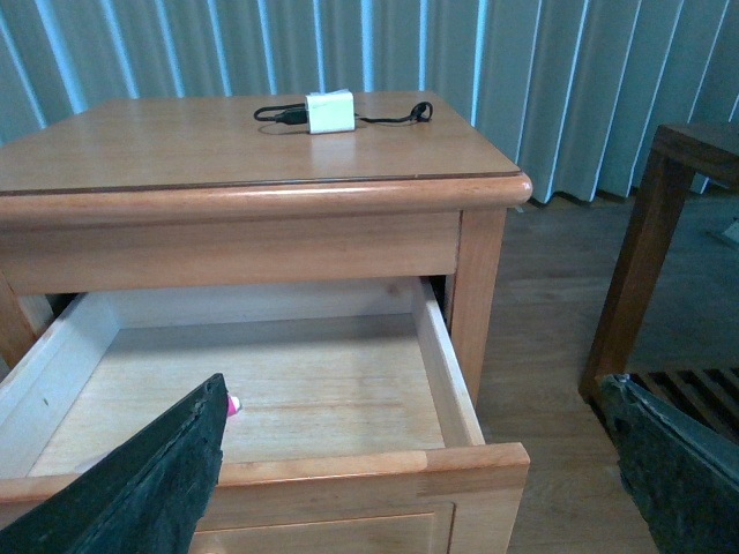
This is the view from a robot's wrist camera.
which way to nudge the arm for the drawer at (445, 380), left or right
Right.
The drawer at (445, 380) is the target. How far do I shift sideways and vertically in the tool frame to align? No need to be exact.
5 centimetres to the right, 18 centimetres down.
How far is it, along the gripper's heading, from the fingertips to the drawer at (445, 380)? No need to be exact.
20 centimetres.
